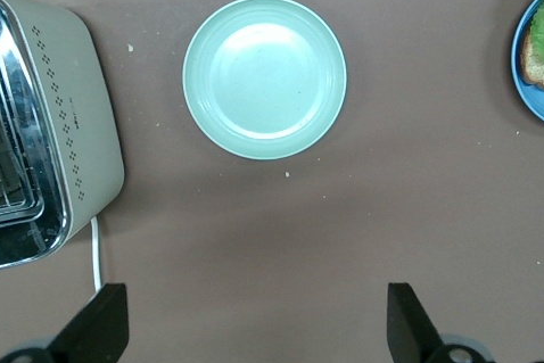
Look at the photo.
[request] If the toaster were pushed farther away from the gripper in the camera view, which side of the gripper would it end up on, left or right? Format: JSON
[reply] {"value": "left"}
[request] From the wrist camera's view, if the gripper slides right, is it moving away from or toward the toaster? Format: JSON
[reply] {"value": "away from"}
